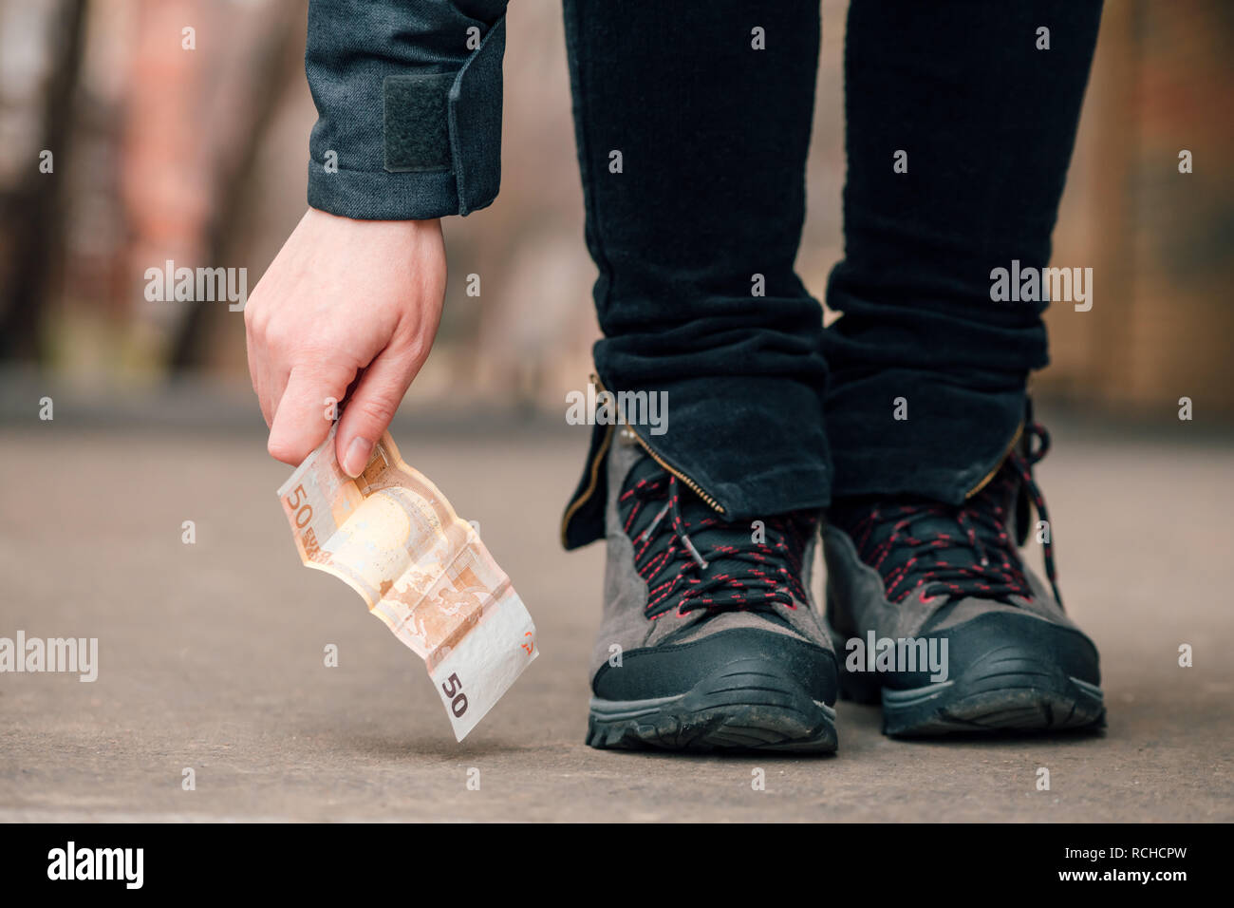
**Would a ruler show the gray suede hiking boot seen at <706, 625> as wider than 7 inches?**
no

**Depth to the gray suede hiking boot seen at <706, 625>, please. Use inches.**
Roughly 34.7 inches from the viewpoint.

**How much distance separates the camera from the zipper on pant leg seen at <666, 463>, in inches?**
About 36.0 inches from the camera.

